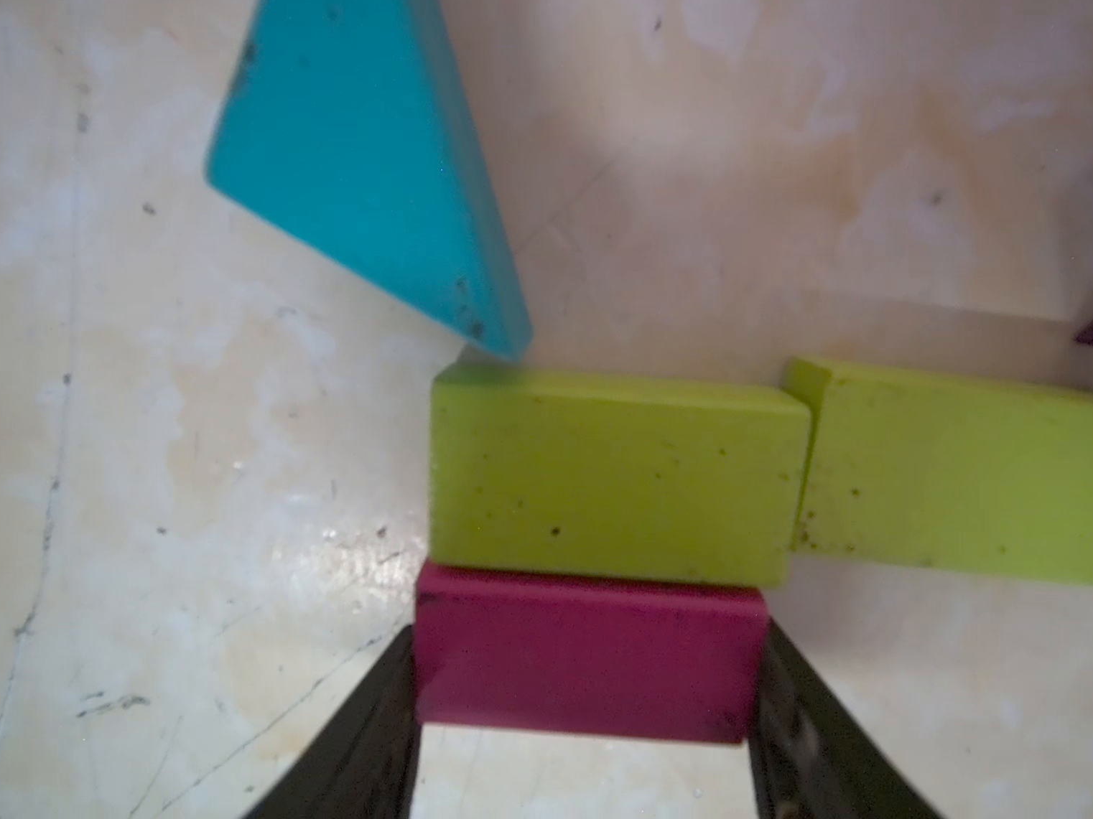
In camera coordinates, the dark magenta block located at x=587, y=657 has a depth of 3.3 in.
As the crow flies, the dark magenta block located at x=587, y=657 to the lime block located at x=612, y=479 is 1.2 in.
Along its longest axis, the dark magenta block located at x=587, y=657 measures 2.4 in.
